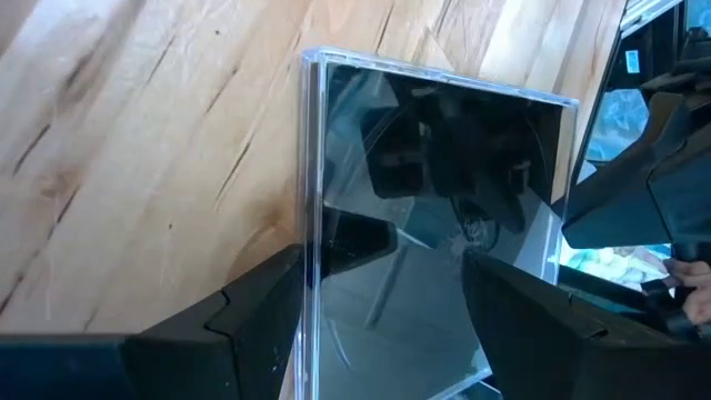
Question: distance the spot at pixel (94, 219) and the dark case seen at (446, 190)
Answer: 11.6 cm

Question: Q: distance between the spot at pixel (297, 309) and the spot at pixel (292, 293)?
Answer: 0.7 cm

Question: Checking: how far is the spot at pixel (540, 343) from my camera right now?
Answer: 6.8 cm

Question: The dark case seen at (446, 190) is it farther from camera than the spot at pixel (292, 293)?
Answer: yes

